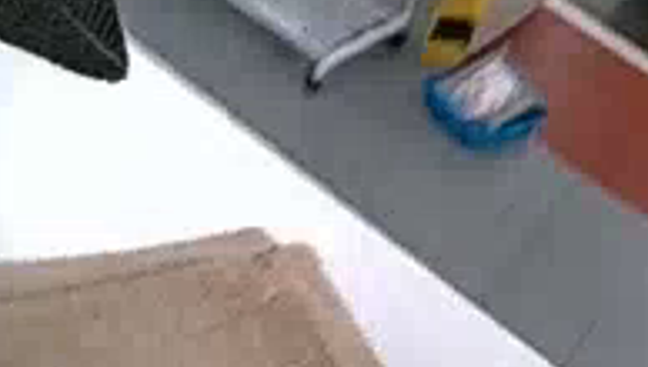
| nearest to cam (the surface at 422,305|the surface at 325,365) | the surface at 325,365 |
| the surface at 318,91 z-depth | 1830 millimeters |
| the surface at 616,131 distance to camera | 2160 millimeters |
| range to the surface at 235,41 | 1878 millimeters |
